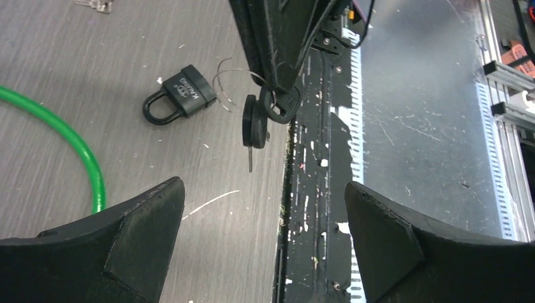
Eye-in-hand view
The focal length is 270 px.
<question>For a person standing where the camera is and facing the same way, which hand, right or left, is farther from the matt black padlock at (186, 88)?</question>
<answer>right</answer>
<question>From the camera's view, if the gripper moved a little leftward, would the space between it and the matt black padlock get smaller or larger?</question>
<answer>smaller</answer>
